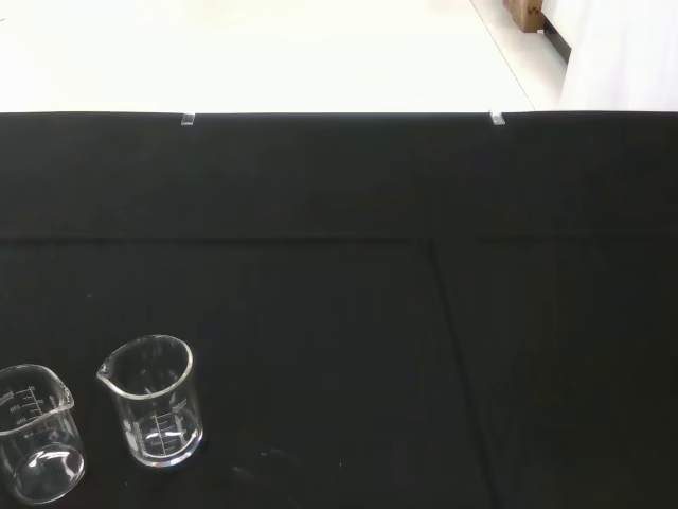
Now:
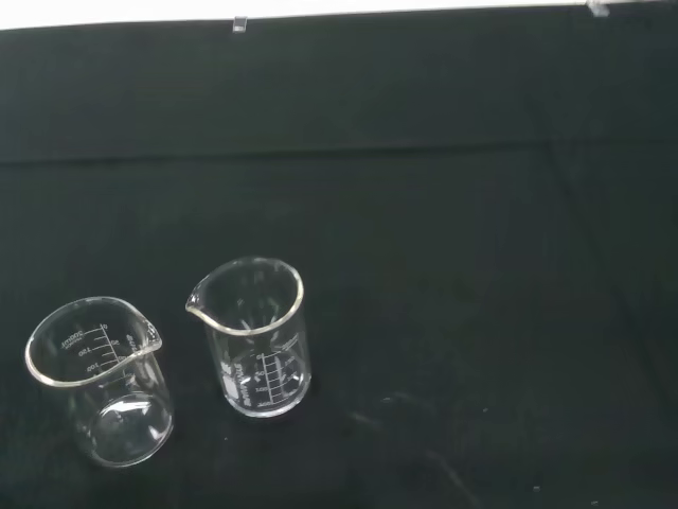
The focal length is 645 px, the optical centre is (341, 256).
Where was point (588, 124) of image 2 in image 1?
[467, 224]
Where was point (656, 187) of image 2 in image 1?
[511, 281]
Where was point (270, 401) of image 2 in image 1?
[164, 453]
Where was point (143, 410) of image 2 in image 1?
[61, 458]
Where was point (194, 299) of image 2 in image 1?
[104, 368]
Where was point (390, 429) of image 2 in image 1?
[261, 479]
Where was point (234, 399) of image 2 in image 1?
[135, 451]
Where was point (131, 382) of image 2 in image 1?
[54, 434]
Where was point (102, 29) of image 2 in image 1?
[66, 117]
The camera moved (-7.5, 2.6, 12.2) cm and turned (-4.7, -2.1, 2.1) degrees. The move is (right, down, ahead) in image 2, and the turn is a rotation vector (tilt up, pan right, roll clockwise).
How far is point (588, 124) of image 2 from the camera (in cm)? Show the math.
Match in image 1: (467, 224)
Lens distortion: small
Without the rotation = (467, 224) rotated by (4.7, 2.1, -2.1) degrees = (491, 165)
Parallax in x = 491 − 588 = -97 px
Pixels from centre = 491 − 341 = 150 px
Depth = (focal length × move right − pixels from centre × move ahead) ÷ parallax = (645 × (-7.5) − 150 × 12.2) ÷ (-97) = (-4837.5 − 1830) ÷ (-97) = -6667.5 ÷ (-97) = 68.7 cm
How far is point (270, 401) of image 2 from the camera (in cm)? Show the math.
Match in image 1: (164, 453)
Lens distortion: small
Without the rotation = (164, 453) rotated by (4.7, 2.1, -2.1) degrees = (199, 401)
Parallax in x = 199 − 270 = -71 px
Pixels from centre = 199 − 341 = -142 px
Depth = (focal length × move right − pixels from centre × move ahead) ÷ parallax = (645 × (-7.5) − (-142) × 12.2) ÷ (-71) = (-4837.5 − (-1732.4)) ÷ (-71) = -3105.1 ÷ (-71) = 43.7 cm
